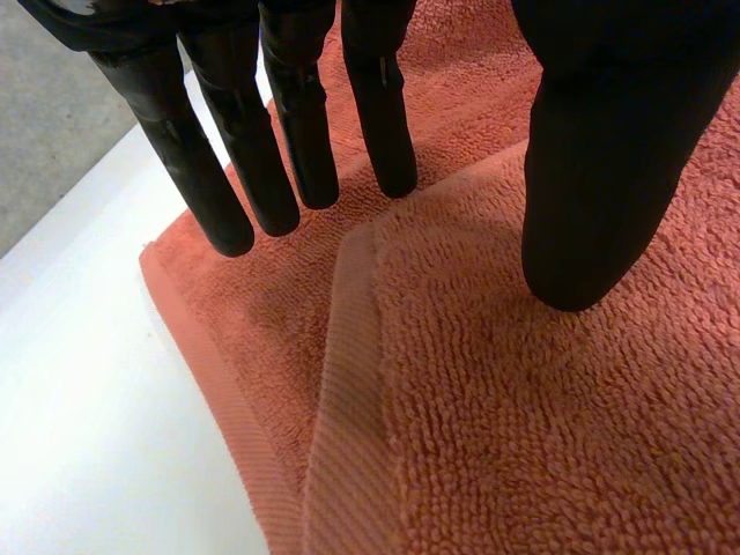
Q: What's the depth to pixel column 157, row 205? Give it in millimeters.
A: About 370 mm
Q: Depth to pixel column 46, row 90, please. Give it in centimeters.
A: About 47.0 cm
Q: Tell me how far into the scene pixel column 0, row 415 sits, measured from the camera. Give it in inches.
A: About 10.7 in
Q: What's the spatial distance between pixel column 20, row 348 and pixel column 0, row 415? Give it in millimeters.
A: About 62 mm
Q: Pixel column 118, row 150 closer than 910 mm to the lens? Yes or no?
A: Yes
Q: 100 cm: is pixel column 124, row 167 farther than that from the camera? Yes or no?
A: No
